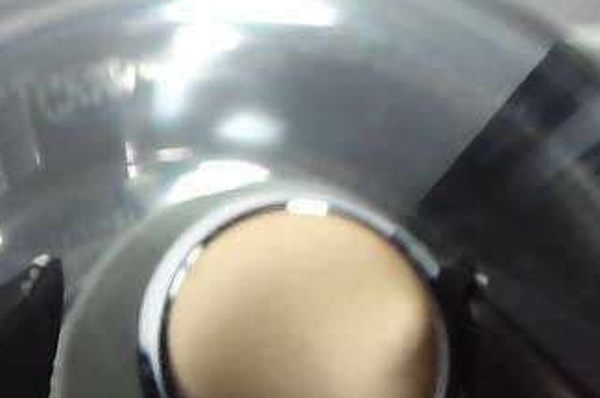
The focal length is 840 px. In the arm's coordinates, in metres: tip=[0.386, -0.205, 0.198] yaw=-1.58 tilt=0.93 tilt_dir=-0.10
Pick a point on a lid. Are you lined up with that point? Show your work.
Lid: pixel (111, 113)
Spot straight below the gripper: (253, 282)
Gap right in the picture ≈ -0.031 m
Gap up in the picture ≈ 0.073 m
Picture right, in the arm's axes = (cos(yaw), sin(yaw)) = (cos(-1.58), sin(-1.58)) = (-0.009, -1.000)
Picture up, in the arm's axes = (-sin(yaw), cos(yaw)) = (1.000, -0.009)
Move = gap right · picture right + gap up · picture up = -0.031 · (-0.009, -1.000) + 0.073 · (1.000, -0.009) = (0.073, 0.030) m
Target = tip + move = (0.386, -0.205) + (0.073, 0.030) = (0.459, -0.175) m
Length of the move = √(0.073² + 0.030²) = 0.079 m
Lined up (within 0.02 m)? 0.079 ≥ 0.02, so no
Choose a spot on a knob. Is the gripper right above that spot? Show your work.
Knob: pixel (300, 380)
Spot straight below the gripper: (253, 282)
Gap right in the picture ≈ 0.005 m
Gap up in the picture ≈ -0.017 m
Picture right, in the arm's axes = (cos(yaw), sin(yaw)) = (cos(-1.58), sin(-1.58)) = (-0.009, -1.000)
Picture up, in the arm's axes = (-sin(yaw), cos(yaw)) = (1.000, -0.009)
Move = gap right · picture right + gap up · picture up = 0.005 · (-0.009, -1.000) + (-0.017) · (1.000, -0.009) = (-0.017, -0.005) m
Target = tip + move = (0.386, -0.205) + (-0.017, -0.005) = (0.369, -0.210) m
Length of the move = √((-0.017)² + (-0.005)²) = 0.018 m
Lined up (within 0.02 m)? 0.018 < 0.02, so yes
